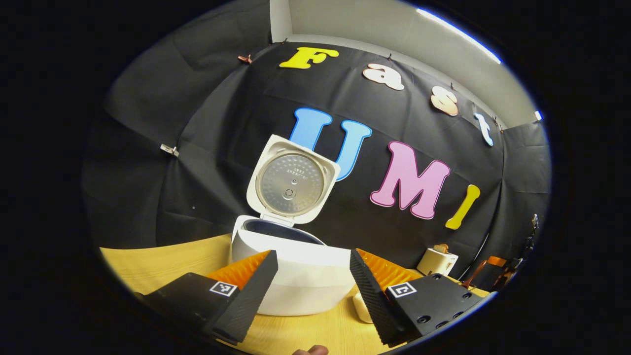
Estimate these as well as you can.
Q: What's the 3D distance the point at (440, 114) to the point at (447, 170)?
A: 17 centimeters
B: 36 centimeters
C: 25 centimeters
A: B
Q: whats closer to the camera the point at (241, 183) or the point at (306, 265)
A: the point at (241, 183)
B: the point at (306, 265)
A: B
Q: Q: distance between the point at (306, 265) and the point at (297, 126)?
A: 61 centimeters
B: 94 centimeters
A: A
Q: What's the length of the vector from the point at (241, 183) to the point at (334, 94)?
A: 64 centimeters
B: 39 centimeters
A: A
